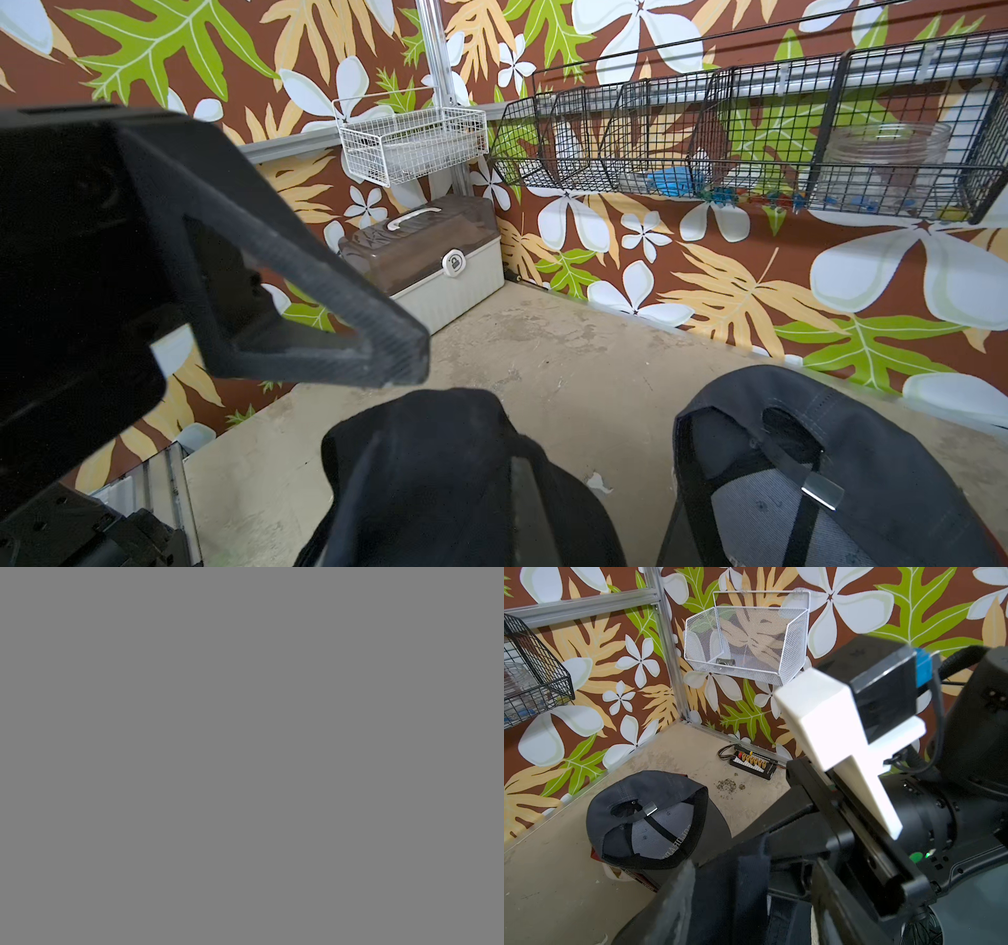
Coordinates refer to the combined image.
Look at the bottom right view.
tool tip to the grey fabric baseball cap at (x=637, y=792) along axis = 25.8 cm
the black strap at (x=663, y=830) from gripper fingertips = 41.5 cm
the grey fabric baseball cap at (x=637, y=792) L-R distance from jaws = 21.7 cm left
